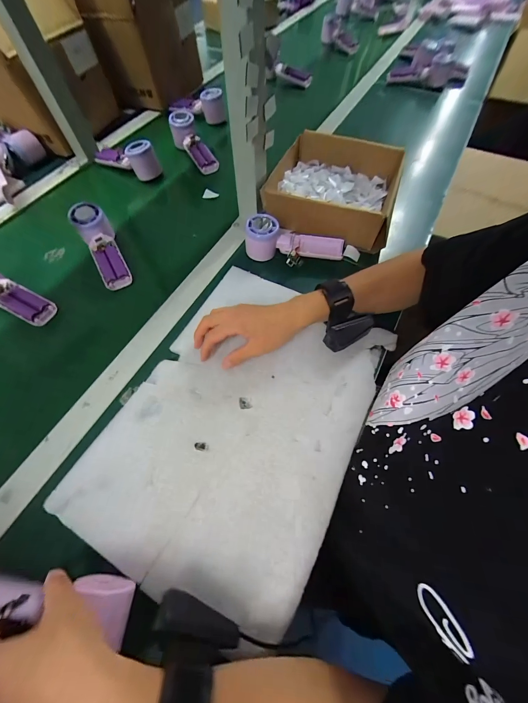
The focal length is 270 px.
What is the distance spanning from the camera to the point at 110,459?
1.053 feet

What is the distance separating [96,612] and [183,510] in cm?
9.8

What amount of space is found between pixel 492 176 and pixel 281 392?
0.820 metres

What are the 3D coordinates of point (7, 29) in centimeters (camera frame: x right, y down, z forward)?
(-41.9, -52.8, 44.8)

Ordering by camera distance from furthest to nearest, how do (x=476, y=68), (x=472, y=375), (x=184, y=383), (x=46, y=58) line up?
(x=476, y=68) → (x=46, y=58) → (x=184, y=383) → (x=472, y=375)

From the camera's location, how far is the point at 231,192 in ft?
2.319

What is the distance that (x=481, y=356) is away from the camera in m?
0.220

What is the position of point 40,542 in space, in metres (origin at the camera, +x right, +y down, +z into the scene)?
(-0.236, 0.202, 0.289)

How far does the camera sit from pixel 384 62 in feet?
3.014

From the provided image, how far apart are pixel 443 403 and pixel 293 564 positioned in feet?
0.719

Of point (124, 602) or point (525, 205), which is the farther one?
point (525, 205)

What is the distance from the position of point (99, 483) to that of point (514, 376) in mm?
391

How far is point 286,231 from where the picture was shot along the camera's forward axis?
510mm

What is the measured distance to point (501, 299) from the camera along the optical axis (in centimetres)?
21.9

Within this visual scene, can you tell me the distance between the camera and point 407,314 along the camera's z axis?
0.412 m

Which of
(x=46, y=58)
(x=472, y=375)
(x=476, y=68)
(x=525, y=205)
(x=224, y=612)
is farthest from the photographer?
(x=476, y=68)

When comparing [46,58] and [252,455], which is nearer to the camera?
[252,455]

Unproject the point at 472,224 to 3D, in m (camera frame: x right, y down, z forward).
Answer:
(0.615, -0.376, 0.807)

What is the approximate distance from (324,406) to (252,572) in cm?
19.2

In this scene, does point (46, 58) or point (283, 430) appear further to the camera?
point (46, 58)

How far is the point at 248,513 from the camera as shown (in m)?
0.300

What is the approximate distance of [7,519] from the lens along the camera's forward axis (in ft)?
0.980

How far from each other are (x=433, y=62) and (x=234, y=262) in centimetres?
91.0
